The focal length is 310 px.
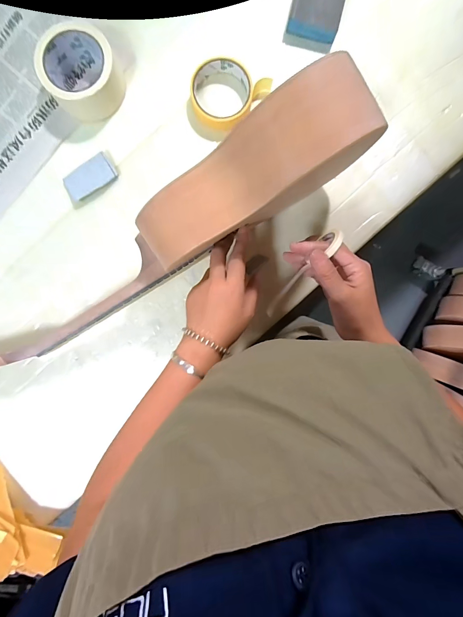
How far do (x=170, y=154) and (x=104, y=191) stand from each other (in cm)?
11.1

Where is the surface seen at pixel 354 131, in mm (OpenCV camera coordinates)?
(101, -146, 256)

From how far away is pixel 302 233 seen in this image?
0.463 m

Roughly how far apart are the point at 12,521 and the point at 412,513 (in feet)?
1.762

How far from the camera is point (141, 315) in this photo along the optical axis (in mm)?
459

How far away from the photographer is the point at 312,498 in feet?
0.476

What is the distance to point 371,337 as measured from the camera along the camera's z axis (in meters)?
0.319

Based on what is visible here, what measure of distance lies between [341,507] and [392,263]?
1249 millimetres

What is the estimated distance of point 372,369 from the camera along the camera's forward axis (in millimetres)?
208

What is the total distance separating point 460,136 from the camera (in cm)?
45.4

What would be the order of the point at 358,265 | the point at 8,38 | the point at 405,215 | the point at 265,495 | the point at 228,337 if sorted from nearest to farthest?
the point at 265,495, the point at 358,265, the point at 228,337, the point at 8,38, the point at 405,215

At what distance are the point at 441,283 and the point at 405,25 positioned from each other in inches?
31.93

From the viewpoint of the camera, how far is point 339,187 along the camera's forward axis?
45.9cm

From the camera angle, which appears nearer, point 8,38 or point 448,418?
point 448,418

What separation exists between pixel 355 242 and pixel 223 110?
0.896 ft

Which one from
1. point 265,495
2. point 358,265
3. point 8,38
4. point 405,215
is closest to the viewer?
point 265,495

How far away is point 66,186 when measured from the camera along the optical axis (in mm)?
447

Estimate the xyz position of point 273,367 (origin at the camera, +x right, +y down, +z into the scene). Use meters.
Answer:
(0.033, 0.046, 0.243)

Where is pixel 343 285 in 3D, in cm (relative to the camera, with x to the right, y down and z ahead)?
(11.0, -2.2, 30.4)

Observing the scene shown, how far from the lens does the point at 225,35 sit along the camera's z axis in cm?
45.0

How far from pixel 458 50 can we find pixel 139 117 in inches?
18.84

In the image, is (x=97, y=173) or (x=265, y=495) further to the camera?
(x=97, y=173)
